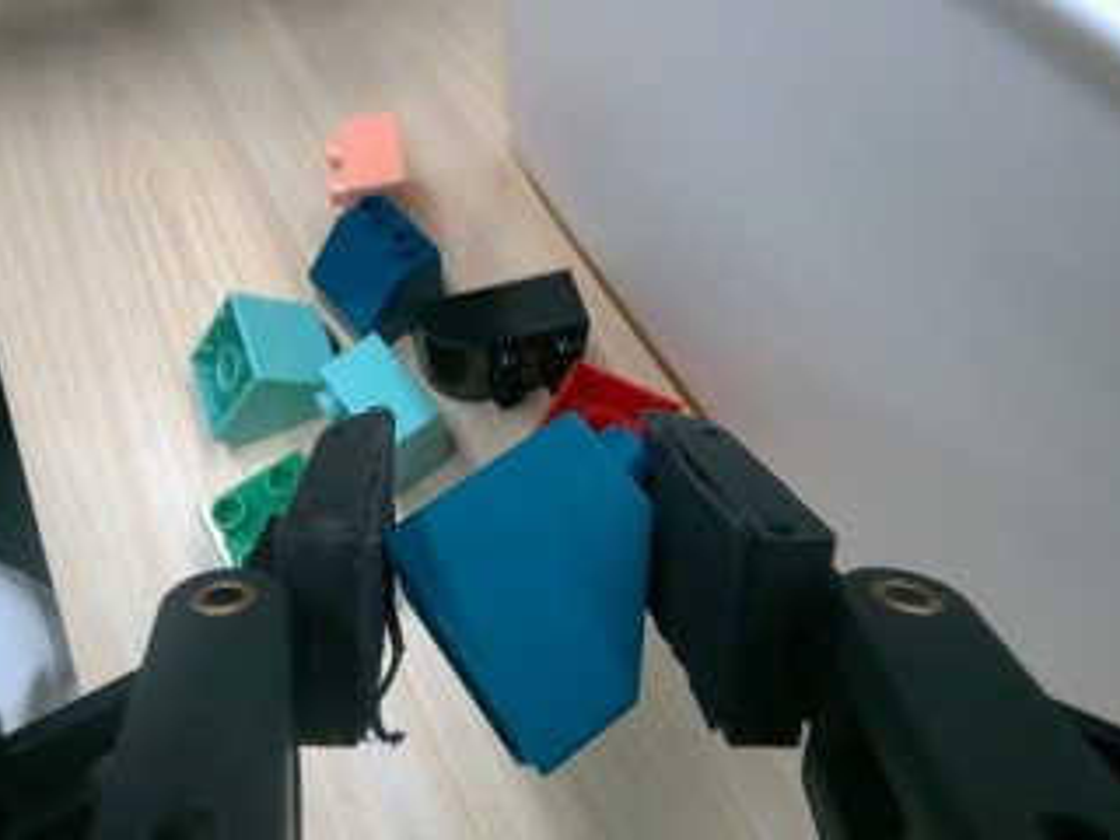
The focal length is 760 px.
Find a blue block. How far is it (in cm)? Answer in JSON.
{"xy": [519, 551], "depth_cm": 8.9}
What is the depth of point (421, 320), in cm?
20.9
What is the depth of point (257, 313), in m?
0.217
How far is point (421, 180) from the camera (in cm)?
27.3
